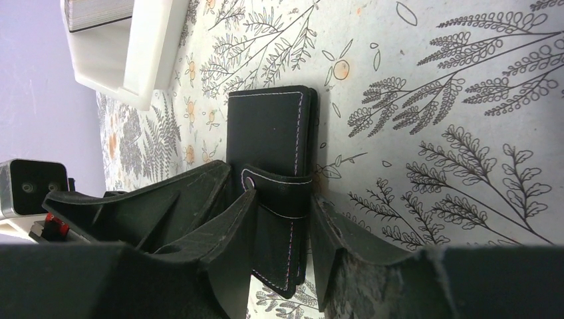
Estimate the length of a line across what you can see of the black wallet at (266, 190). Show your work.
True size ≈ 10.9 cm
Endpoints: (260, 280), (273, 88)
Apparent size = √((273 - 260)² + (280 - 88)²) = 192 px
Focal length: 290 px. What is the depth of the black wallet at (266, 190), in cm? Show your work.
Depth = focal length × true size / apparent size = 290 × 10.9 / 192 = 16.5 cm
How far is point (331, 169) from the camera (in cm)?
14.2
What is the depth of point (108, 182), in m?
0.620
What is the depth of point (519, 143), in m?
0.086
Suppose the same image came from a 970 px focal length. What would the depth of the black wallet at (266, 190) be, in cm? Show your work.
Depth = focal length × true size / apparent size = 970 × 10.9 / 192 = 55.1 cm
